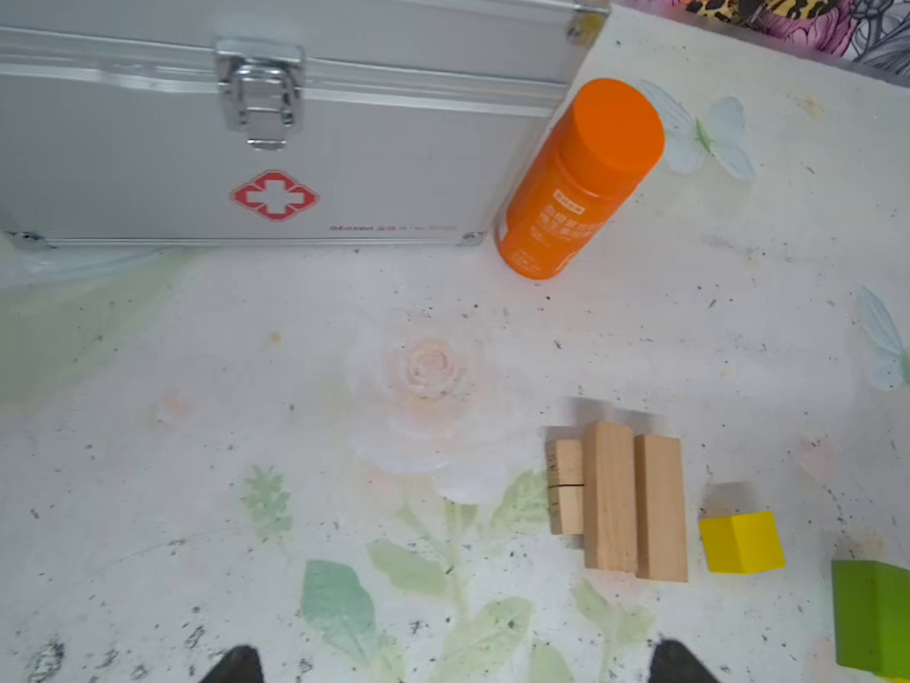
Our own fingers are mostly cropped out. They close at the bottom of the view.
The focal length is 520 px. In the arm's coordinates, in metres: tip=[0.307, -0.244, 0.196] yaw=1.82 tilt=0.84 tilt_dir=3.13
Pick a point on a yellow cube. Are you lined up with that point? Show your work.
Yellow cube: pixel (743, 546)
Spot straight below the gripper: (353, 616)
Offset right in the picture ≈ 0.216 m
Offset up in the picture ≈ 0.032 m
Picture right, in the arm's axes = (cos(yaw), sin(yaw)) = (cos(1.82), sin(1.82)) = (-0.247, 0.969)
Picture up, in the arm's axes = (-sin(yaw), cos(yaw)) = (-0.969, -0.247)
Move = offset right × picture right + offset up × picture up = 0.216 × (-0.247, 0.969) + 0.032 × (-0.969, -0.247) = (-0.084, 0.201) m
Target = tip + move = (0.307, -0.244) + (-0.084, 0.201) = (0.223, -0.043) m
Length of the move = √((-0.084)² + 0.201²) = 0.218 m
Lined up (within 0.02 m)? 0.218 ≥ 0.02, so no
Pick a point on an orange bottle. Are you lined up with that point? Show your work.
Orange bottle: pixel (604, 144)
Spot straight below the gripper: (353, 616)
Offset right in the picture ≈ 0.093 m
Offset up in the picture ≈ 0.197 m
Picture right, in the arm's axes = (cos(yaw), sin(yaw)) = (cos(1.82), sin(1.82)) = (-0.247, 0.969)
Picture up, in the arm's axes = (-sin(yaw), cos(yaw)) = (-0.969, -0.247)
Move = offset right × picture right + offset up × picture up = 0.093 × (-0.247, 0.969) + 0.197 × (-0.969, -0.247) = (-0.214, 0.041) m
Target = tip + move = (0.307, -0.244) + (-0.214, 0.041) = (0.093, -0.203) m
Length of the move = √((-0.214)² + 0.041²) = 0.218 m
Lined up (within 0.02 m)? 0.218 ≥ 0.02, so no
